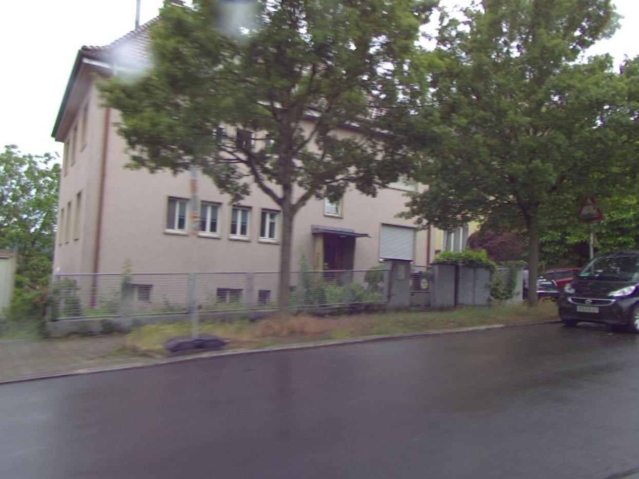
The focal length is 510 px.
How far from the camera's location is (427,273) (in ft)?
52.6

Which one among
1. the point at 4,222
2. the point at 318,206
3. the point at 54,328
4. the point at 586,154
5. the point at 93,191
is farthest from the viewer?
the point at 4,222

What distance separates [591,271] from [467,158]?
3.95 metres

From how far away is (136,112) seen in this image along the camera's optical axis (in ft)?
26.7

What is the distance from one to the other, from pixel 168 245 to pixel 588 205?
1212 centimetres

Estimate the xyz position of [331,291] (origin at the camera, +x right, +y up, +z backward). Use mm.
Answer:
(307, -1521, -15435)

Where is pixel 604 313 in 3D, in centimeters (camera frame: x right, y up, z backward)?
(545, -138, -1029)

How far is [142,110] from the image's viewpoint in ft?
25.4

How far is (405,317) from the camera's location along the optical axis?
1013 centimetres

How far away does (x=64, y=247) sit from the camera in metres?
18.5

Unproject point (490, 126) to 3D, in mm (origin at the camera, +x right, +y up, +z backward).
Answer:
(3768, 2424, -11685)

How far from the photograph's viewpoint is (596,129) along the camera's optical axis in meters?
11.1

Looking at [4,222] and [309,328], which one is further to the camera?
[4,222]

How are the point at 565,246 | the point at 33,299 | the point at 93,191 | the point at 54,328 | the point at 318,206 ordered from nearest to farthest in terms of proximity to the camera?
the point at 54,328 < the point at 33,299 < the point at 93,191 < the point at 318,206 < the point at 565,246

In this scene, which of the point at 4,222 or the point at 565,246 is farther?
the point at 4,222

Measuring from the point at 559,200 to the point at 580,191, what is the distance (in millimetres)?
663

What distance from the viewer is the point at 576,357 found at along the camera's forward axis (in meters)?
10.5

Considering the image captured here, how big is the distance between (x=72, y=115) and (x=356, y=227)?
39.8ft

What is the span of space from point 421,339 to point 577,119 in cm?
783

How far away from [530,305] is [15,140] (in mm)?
36053

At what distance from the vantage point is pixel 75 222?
16930mm

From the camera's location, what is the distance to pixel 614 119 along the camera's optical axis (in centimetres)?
1139

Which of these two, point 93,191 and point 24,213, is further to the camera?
point 24,213
